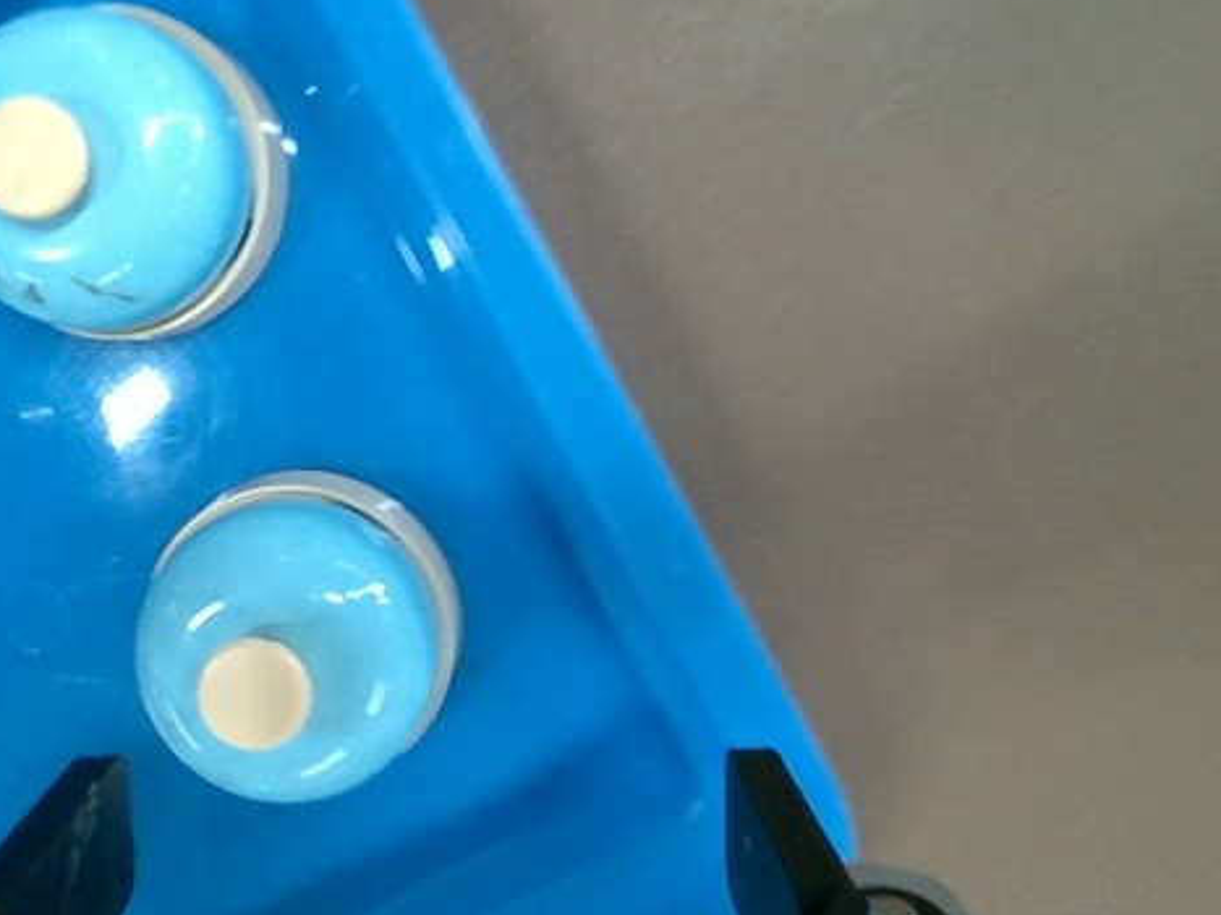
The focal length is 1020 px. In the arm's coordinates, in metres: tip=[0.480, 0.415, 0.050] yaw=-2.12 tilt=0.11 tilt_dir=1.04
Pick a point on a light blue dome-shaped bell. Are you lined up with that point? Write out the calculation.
Light blue dome-shaped bell: pixel (103, 147)
Where the gripper would land: (460, 674)
Offset right in the picture ≈ -0.056 m
Offset up in the picture ≈ 0.102 m
Picture right, in the arm's axes = (cos(yaw), sin(yaw)) = (cos(-2.12), sin(-2.12)) = (-0.522, -0.853)
Picture up, in the arm's axes = (-sin(yaw), cos(yaw)) = (0.853, -0.522)
Move = offset right · picture right + offset up · picture up = -0.056 · (-0.522, -0.853) + 0.102 · (0.853, -0.522) = (0.116, -0.005) m
Target = tip + move = (0.480, 0.415) + (0.116, -0.005) = (0.596, 0.410) m
Distance to move = √(0.116² + (-0.005)²) = 0.116 m
Lined up (within 0.02 m)? 0.116 ≥ 0.02, so no
